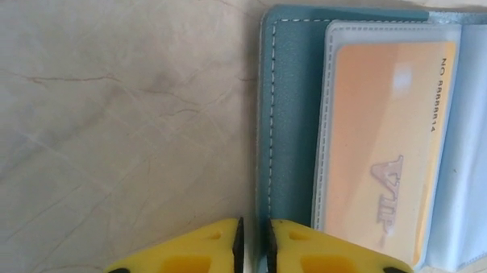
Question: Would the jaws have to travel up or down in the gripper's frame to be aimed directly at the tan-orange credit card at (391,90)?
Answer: up

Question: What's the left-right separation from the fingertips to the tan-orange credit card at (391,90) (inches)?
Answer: right: 1.6

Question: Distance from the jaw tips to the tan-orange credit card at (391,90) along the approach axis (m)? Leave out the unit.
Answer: 0.018

